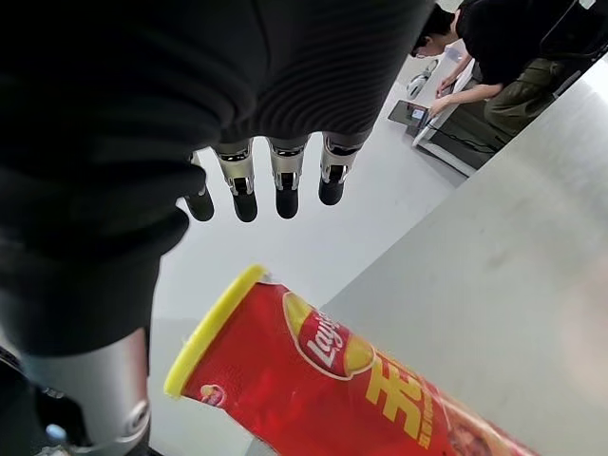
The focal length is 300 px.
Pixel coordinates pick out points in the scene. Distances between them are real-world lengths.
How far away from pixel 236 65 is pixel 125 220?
0.114ft

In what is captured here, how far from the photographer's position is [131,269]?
5.5cm

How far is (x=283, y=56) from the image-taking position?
0.062 m

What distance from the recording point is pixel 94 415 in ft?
0.213

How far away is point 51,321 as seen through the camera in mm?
52

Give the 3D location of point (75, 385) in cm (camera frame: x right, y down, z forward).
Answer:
(-4.3, 2.9, 6.0)

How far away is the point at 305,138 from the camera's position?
12.6cm

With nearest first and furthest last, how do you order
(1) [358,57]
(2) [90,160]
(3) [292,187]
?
(2) [90,160] < (1) [358,57] < (3) [292,187]

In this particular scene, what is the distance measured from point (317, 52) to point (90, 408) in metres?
0.089

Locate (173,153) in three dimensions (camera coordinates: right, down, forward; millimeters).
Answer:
(-22, -17, 57)

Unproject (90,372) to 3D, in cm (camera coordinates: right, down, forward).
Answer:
(-4.0, 2.6, 6.0)

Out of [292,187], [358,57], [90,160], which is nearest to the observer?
[90,160]

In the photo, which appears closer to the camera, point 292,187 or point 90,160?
point 90,160

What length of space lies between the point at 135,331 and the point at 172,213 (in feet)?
0.091

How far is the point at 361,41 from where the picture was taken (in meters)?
0.061

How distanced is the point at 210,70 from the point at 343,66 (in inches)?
1.22

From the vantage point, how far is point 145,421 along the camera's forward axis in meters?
0.084

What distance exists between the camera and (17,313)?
2.04 inches

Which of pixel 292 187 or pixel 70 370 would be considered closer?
pixel 70 370

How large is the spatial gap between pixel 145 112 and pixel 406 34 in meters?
0.057

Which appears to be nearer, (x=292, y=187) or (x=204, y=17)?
(x=204, y=17)

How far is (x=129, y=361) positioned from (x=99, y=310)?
1.8 centimetres

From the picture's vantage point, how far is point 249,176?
16.7 centimetres
